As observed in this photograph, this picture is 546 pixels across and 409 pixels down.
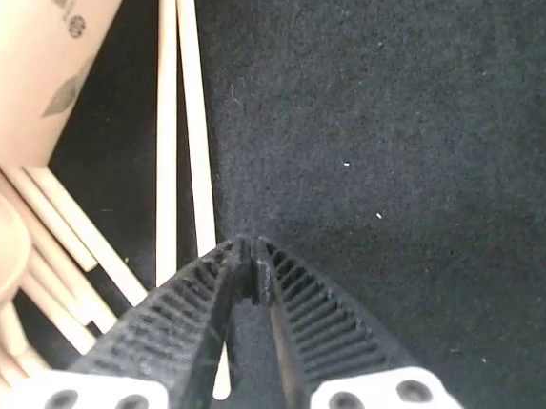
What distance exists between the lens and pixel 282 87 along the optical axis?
141 millimetres

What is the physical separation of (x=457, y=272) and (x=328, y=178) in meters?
0.052

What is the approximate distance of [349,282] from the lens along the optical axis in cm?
14.6

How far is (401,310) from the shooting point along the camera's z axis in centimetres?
14.4

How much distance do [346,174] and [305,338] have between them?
0.064 m

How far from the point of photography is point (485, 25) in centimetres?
13.9

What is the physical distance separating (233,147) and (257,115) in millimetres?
13

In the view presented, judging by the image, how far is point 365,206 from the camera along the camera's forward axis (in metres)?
0.144

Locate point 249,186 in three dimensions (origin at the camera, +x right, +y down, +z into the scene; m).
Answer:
(-0.008, -0.006, 0.144)

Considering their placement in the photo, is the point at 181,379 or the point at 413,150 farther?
the point at 413,150

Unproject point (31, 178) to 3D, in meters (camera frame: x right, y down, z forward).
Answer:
(-0.083, -0.009, 0.150)

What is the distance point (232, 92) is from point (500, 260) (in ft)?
0.342

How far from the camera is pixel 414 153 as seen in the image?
14.0cm

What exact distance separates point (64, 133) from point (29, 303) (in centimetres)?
6.1

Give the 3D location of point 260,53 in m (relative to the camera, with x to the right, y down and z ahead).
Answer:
(-0.004, -0.050, 0.142)

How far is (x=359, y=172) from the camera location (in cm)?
14.4

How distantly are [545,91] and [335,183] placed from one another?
0.073m

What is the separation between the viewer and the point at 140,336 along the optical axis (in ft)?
0.310

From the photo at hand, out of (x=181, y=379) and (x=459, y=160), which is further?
(x=459, y=160)

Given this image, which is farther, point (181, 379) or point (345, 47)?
point (345, 47)

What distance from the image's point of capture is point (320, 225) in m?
0.145
